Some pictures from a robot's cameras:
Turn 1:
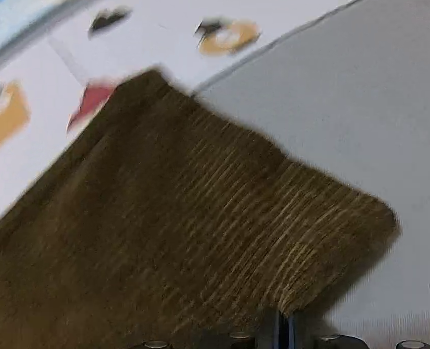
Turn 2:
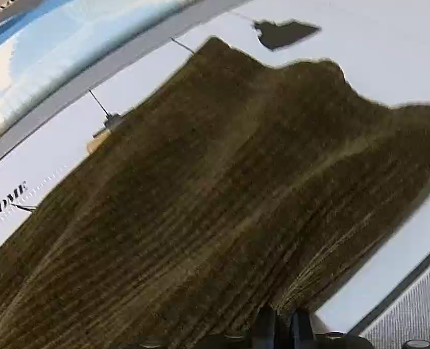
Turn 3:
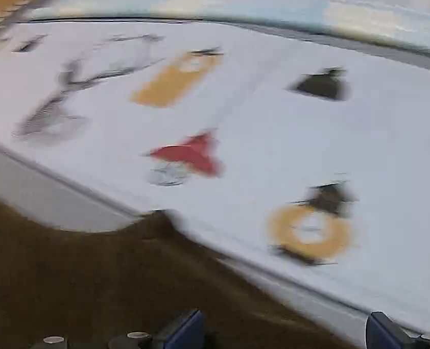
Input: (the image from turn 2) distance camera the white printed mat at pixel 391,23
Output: 30.5 cm
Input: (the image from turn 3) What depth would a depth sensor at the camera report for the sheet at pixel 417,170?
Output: 28.7 cm
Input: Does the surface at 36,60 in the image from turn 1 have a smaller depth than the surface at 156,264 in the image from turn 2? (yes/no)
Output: no
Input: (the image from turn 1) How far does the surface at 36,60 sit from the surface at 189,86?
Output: 25.5 cm
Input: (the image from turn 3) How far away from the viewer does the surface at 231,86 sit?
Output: 41.9 cm
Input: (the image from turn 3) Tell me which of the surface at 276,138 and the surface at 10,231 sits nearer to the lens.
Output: the surface at 10,231
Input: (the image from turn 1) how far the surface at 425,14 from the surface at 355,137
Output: 19.1 cm
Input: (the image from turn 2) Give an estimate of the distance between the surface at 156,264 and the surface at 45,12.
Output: 65.3 cm
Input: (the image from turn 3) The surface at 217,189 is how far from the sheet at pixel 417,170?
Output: 16.9 cm
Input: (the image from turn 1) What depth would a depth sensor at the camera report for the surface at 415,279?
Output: 17.8 cm
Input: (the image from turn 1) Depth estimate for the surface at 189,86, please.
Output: 32.0 cm
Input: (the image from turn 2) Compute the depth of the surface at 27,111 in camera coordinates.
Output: 38.4 cm
